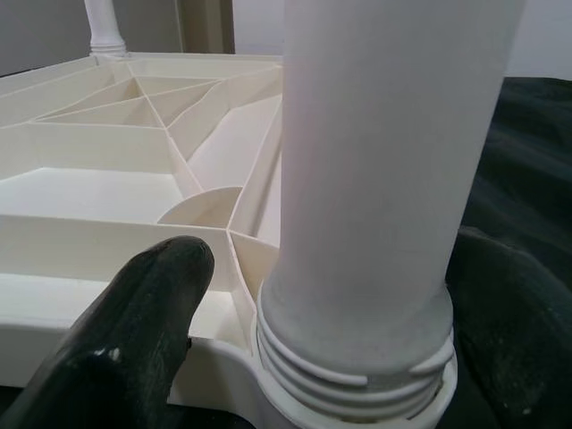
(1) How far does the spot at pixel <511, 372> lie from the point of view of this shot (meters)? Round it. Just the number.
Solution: 0.07
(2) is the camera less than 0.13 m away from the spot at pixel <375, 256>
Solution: yes
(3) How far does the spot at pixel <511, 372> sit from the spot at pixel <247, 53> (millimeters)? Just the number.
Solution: 602
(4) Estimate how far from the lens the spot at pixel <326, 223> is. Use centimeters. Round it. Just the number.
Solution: 6
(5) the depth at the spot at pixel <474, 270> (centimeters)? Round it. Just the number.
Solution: 8
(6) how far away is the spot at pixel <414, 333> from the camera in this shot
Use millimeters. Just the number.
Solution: 67
